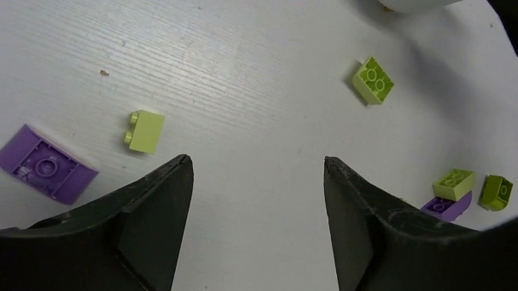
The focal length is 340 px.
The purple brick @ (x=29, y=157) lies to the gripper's left.
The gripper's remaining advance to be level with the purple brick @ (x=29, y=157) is 5.1 cm.
